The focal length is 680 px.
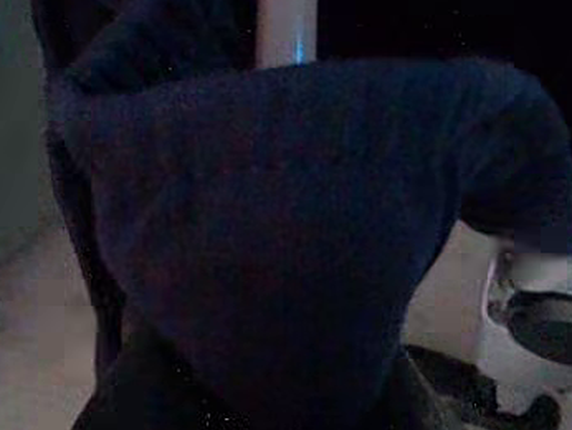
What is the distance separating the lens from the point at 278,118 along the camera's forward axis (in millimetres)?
55

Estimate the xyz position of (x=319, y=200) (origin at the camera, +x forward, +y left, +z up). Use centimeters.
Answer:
(5.5, -0.3, 0.1)

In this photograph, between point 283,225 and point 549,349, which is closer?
point 283,225

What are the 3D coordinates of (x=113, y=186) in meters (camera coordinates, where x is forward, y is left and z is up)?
(0.059, 0.015, 0.003)

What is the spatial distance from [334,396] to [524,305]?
373 mm

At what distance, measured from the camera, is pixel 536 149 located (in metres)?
0.070

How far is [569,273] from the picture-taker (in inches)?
14.79

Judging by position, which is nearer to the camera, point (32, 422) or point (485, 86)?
point (485, 86)

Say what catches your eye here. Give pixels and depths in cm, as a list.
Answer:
- bunched garment (296, 237): 5.5 cm

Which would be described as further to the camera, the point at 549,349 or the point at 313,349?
the point at 549,349

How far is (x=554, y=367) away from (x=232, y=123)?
19.46 inches

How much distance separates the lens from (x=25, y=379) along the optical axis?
2.224ft

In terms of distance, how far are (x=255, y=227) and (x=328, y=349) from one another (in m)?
0.013

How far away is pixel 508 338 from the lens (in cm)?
47.9

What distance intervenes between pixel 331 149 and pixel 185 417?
0.028 meters

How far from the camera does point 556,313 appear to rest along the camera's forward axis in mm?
391

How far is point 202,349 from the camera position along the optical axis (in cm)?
6.0

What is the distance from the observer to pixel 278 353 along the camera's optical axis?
5.8 centimetres
